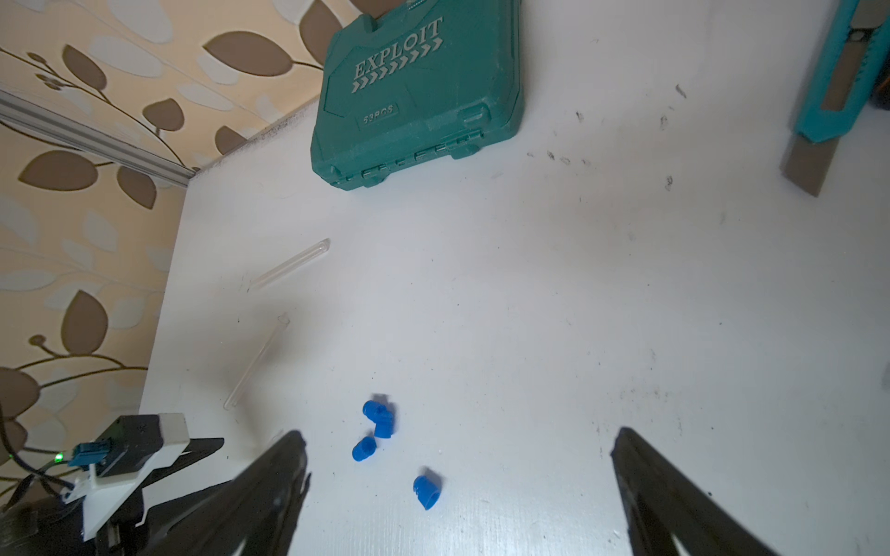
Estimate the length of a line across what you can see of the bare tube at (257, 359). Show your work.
True span ≈ 16.5 cm
Endpoints: (225, 409), (287, 314)
Span in pixels = √((287 - 225)² + (409 - 314)²) = 113 px
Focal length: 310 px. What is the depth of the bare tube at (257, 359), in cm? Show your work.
Depth = focal length · true span / span in pixels = 310 · 16.5 / 113 = 45.3 cm
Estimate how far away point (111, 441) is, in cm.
25.7
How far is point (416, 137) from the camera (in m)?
0.29
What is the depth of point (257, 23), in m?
0.41
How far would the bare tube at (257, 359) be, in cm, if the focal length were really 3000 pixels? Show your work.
Depth = focal length · true span / span in pixels = 3000 · 16.5 / 113 = 438.1 cm
